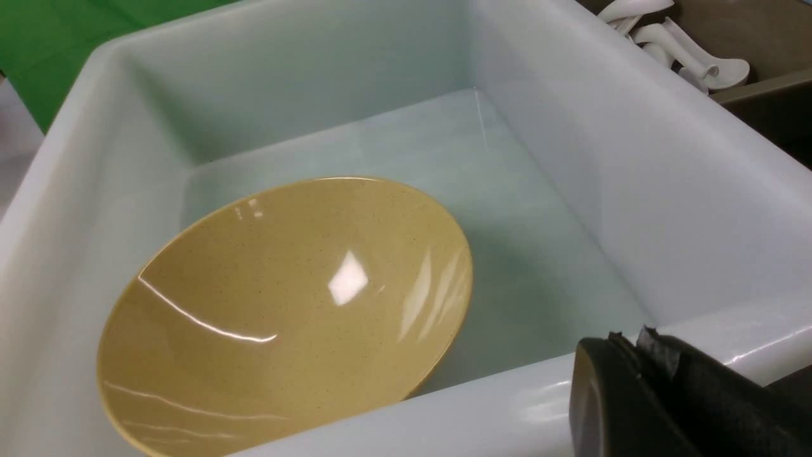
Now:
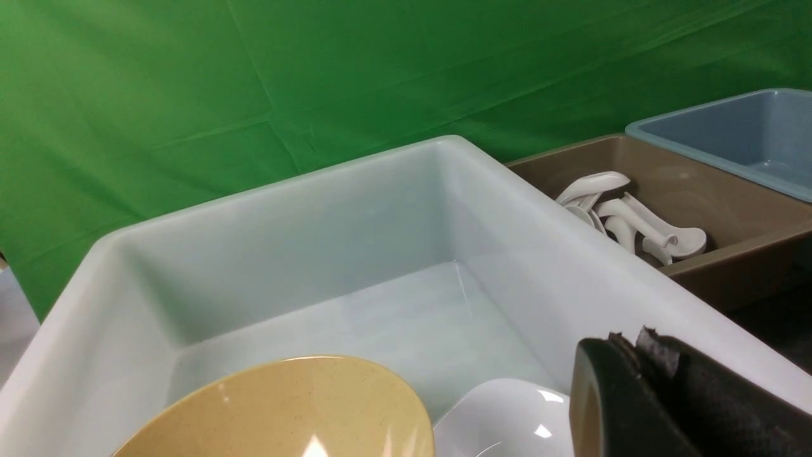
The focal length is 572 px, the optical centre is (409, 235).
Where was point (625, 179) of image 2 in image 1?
[669, 1]
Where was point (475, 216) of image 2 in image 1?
[503, 37]
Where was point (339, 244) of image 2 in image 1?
[353, 64]
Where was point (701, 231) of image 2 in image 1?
[745, 62]
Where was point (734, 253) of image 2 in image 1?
[785, 86]
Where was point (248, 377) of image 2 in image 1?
[267, 198]
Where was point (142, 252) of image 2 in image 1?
[144, 64]
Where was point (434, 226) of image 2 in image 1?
[455, 48]
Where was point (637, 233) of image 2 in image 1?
[674, 63]
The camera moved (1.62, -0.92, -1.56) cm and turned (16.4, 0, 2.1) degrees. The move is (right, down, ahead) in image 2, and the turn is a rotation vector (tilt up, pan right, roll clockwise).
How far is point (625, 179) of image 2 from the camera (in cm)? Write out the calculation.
Match in image 1: (669, 1)
Lens distortion: small
Without the rotation = (669, 1) rotated by (-16.4, 0, -2.1) degrees = (645, 168)
Disparity in x = 645 - 625 = 20 px
Pixels from centre = 645 - 409 = 236 px
Depth = (focal length × move right - pixels from centre × move ahead) / disparity = (572 × 1.62 - 236 × (-1.56)) / 20 = (926.64 - (-368.16)) / 20 = 1294.8 / 20 = 64.7 cm
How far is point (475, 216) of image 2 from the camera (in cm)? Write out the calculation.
Match in image 1: (503, 37)
Lens distortion: small
Without the rotation = (503, 37) rotated by (-16.4, 0, -2.1) degrees = (494, 205)
Disparity in x = 494 - 475 = 19 px
Pixels from centre = 494 - 409 = 85 px
Depth = (focal length × move right - pixels from centre × move ahead) / disparity = (572 × 1.62 - 85 × (-1.56)) / 19 = (926.64 - (-132.6)) / 19 = 1059.24 / 19 = 55.7 cm
